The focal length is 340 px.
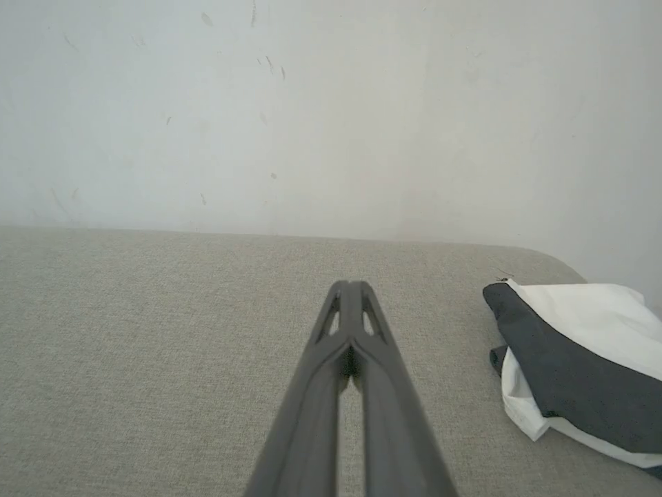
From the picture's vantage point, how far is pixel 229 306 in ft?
1.087

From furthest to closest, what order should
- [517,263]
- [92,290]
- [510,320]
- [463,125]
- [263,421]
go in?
[463,125] > [517,263] > [92,290] > [510,320] > [263,421]

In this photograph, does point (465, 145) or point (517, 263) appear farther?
point (465, 145)

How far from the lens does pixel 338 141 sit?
53.2cm

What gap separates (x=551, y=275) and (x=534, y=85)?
0.277 meters

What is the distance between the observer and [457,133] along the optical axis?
1.691ft

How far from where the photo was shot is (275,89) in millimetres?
499

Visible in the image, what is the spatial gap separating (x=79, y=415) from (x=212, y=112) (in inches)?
16.83

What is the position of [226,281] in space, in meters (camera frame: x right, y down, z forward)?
(-0.110, 0.035, 0.367)

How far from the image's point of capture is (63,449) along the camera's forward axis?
218 millimetres

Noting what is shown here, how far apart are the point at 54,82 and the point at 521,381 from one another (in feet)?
2.314

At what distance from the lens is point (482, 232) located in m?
0.598

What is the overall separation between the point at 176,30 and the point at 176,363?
17.40 inches

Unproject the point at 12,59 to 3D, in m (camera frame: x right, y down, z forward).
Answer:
(-0.463, -0.275, 0.496)

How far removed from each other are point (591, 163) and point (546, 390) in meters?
0.469

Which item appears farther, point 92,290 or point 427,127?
point 427,127

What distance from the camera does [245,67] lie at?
0.487m

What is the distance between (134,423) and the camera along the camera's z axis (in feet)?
0.763

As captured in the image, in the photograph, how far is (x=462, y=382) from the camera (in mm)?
265

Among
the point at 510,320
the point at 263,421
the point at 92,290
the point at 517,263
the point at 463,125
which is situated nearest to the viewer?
the point at 263,421

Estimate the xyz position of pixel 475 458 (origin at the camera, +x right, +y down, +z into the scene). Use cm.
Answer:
(9.4, 13.8, 21.6)

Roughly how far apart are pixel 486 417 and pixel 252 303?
22.4 cm
